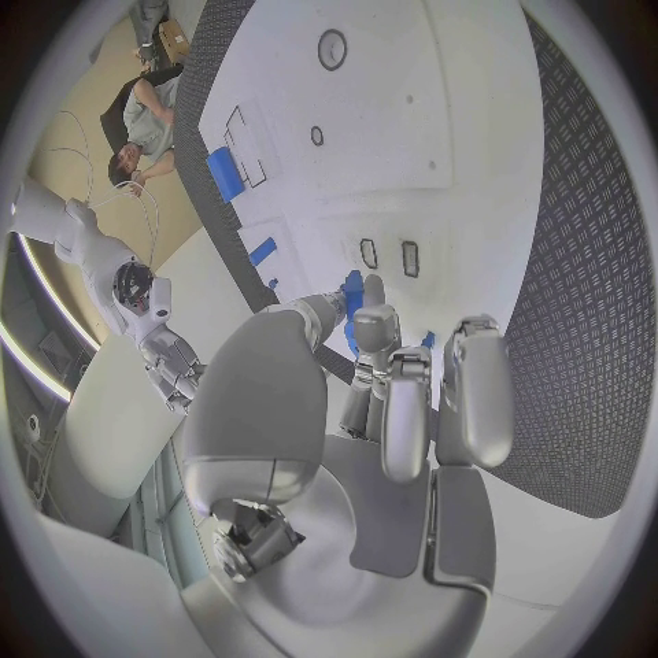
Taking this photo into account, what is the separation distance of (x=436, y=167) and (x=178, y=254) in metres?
1.512

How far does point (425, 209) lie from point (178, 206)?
5.078ft

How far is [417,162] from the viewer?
0.265ft

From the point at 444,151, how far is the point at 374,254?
8.3 cm

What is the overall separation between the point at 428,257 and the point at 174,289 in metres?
1.514

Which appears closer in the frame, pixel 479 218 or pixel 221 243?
pixel 479 218

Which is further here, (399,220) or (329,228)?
(329,228)

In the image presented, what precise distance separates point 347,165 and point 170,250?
1.484m

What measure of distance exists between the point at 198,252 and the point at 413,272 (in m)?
1.487

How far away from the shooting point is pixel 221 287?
4.265 feet

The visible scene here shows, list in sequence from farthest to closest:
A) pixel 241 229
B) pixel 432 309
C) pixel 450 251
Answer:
1. pixel 241 229
2. pixel 432 309
3. pixel 450 251

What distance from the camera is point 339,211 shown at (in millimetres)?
147

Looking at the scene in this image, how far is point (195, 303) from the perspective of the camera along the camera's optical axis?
1.170 m

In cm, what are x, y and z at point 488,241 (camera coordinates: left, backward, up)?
(-9.3, -8.1, 4.2)

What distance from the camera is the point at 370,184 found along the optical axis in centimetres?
10.9

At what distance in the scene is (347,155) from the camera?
0.105 meters

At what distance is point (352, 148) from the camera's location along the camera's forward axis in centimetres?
9.9

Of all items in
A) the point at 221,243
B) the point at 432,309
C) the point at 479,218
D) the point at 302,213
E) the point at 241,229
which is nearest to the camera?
the point at 479,218

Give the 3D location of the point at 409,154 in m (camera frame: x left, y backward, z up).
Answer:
(-0.044, -0.081, 0.080)

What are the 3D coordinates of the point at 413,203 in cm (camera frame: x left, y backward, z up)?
(-5.3, -10.1, 6.6)

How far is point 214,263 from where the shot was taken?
3.996ft

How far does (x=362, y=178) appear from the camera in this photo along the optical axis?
110 mm
